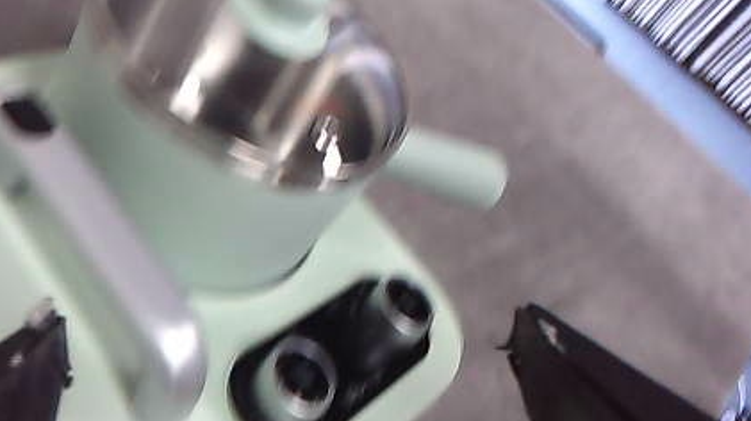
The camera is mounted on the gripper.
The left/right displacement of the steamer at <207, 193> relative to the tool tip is 3.5 cm to the left.
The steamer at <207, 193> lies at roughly 32.8 cm from the camera.
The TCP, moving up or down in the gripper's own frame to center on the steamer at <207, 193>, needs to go 6.4 cm down.
